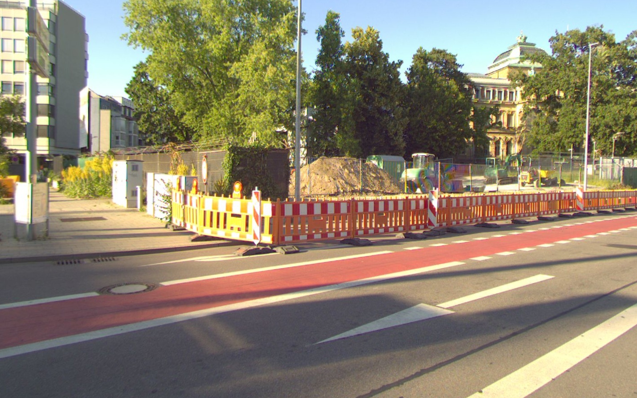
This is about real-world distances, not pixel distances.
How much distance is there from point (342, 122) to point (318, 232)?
120 feet

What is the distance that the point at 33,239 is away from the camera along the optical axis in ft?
33.2

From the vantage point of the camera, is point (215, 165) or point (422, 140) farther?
point (422, 140)

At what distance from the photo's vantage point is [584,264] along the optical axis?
26.5ft

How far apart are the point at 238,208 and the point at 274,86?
26.1 metres

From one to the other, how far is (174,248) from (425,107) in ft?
152

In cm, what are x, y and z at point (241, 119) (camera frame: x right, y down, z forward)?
(-731, -728, 4217)

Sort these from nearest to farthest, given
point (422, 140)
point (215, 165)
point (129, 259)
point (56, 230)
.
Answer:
1. point (129, 259)
2. point (56, 230)
3. point (215, 165)
4. point (422, 140)

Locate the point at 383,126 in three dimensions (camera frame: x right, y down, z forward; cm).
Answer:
(738, -794, 5070)

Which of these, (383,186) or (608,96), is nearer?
(383,186)

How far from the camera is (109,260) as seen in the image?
8572 millimetres

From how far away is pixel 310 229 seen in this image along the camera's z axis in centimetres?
1265

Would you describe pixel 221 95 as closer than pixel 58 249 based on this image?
No

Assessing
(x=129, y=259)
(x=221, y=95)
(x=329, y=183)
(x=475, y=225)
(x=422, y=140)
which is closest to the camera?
(x=129, y=259)

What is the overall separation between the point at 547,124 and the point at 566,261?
77.5 meters

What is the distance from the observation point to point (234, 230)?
1225 cm

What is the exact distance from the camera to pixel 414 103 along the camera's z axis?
2100 inches

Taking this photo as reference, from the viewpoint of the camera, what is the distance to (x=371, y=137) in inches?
2022

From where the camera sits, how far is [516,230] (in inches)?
535

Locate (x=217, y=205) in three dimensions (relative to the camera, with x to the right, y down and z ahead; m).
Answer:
(-2.38, 0.15, 10.52)

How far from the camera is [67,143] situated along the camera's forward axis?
75416 mm

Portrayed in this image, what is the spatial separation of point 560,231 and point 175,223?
11.1m

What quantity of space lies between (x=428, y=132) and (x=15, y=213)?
46.7 meters
